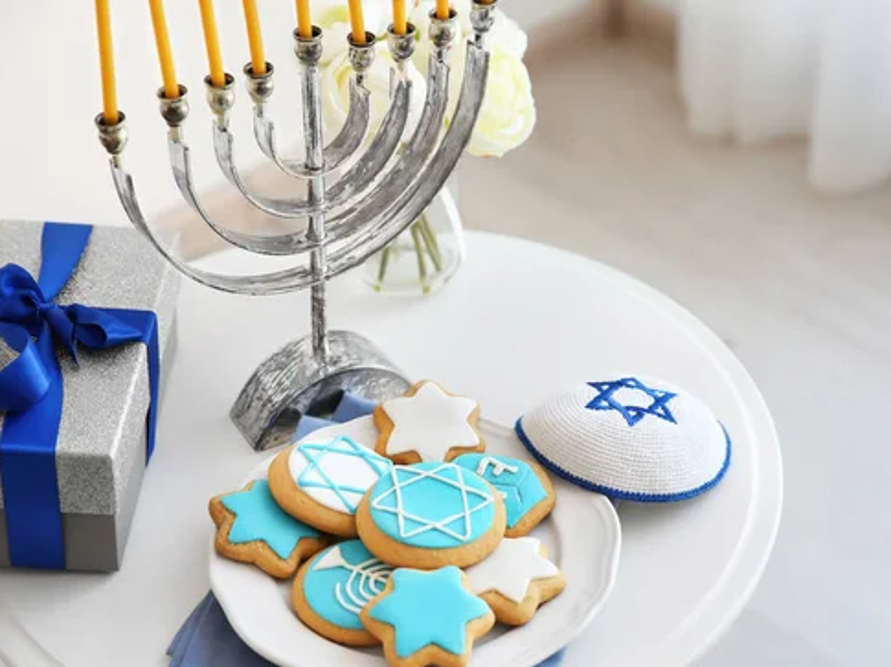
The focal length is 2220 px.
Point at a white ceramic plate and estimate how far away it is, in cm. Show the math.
Position in the image: (493, 653)
Edges: (247, 642), (618, 568)
Apparent size = √((618 - 247)² + (642 - 568)²) = 378 px
Real size ≈ 21.7 cm
Distance from the camera = focal length · real size / apparent size = 2220 · 21.7 / 378 = 127.4 cm
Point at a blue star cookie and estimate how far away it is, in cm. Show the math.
Position in the image: (427, 620)
Edges: (362, 623), (493, 616)
Apparent size = √((493 - 362)² + (623 - 616)²) = 131 px
Real size ≈ 7.3 cm
Distance from the camera = focal length · real size / apparent size = 2220 · 7.3 / 131 = 123.7 cm
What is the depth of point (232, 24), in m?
2.065
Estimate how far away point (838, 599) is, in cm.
184.0
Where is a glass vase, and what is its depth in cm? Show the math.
Position in the image: (421, 252)
Edges: (383, 293), (458, 212)
Apparent size = √((458 - 383)² + (293 - 212)²) = 110 px
Real size ≈ 7.9 cm
Distance from the camera = focal length · real size / apparent size = 2220 · 7.9 / 110 = 159.4 cm
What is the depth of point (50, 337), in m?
1.371
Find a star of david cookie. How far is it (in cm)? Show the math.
Position in the image: (430, 517)
Edges: (355, 517), (506, 517)
Apparent size = 506 - 355 = 151 px
Real size ≈ 8.8 cm
Distance from the camera = focal length · real size / apparent size = 2220 · 8.8 / 151 = 129.4 cm
